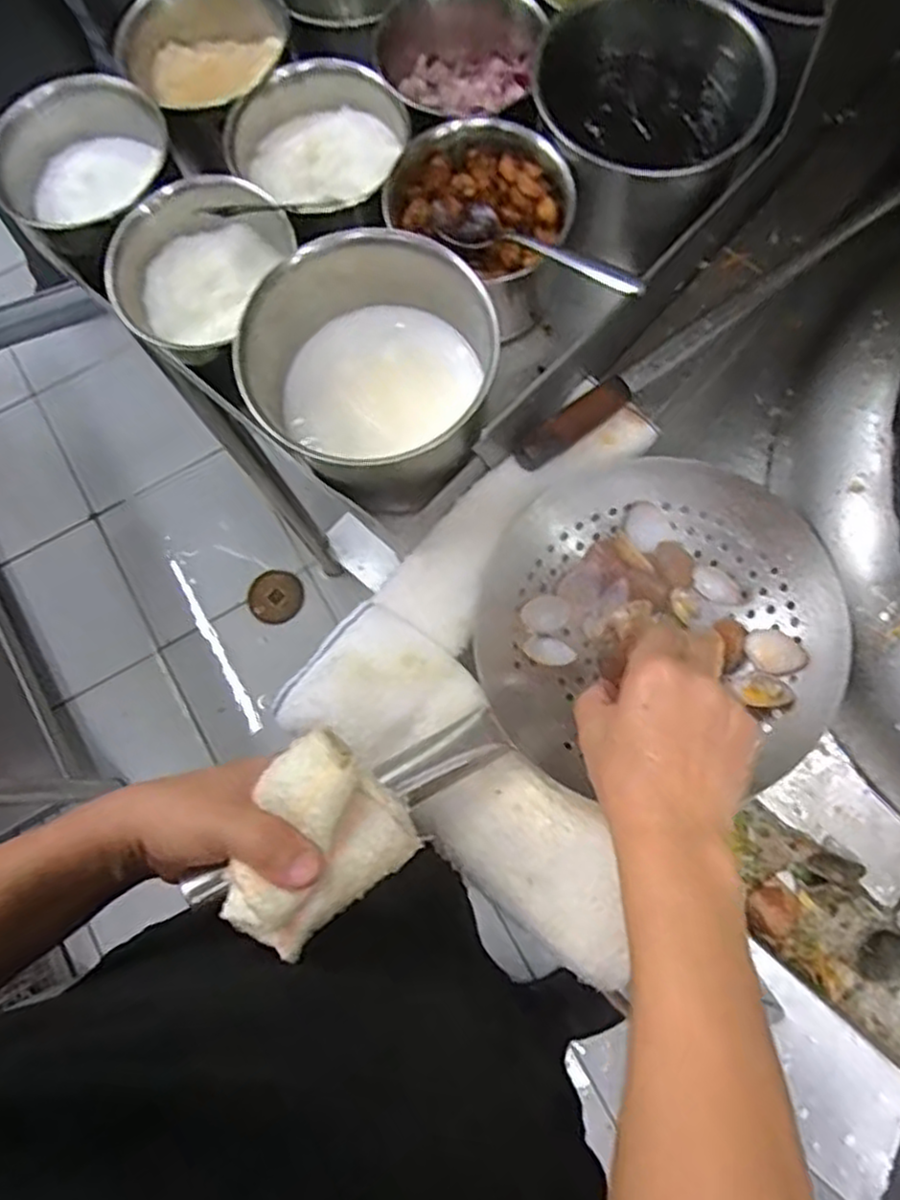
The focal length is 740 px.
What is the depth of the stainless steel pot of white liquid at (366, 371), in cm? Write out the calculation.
Endpoints: (370, 229), (370, 511)
Real size ~ 19.0 cm
Apparent size = 511 - 229 = 282 px
Depth = focal length * real size / apparent size = 740 * 19.0 / 282 = 49.9 cm
